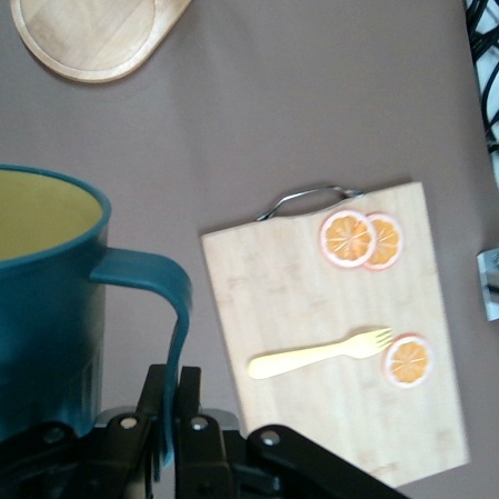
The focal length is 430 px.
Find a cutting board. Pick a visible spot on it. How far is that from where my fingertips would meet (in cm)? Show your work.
Where the fingertips would meet: at (174, 407), depth ≈ 16.4 cm
Cutting board: at (282, 298), depth ≈ 43.9 cm
Ahead = object depth − fingertip depth = 43.9 − 16.4 = 27.5 cm
Right of the fingertips ≈ 9.3 cm
Down from the fingertips ≈ -0.8 cm
Straight-line distance = √(ahead² + right² + down²) = √(27.5² + 9.3² + (-0.8)²) = 29.0 cm
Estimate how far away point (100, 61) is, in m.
0.40
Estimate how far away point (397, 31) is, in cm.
44.3
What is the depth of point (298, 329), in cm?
44.5
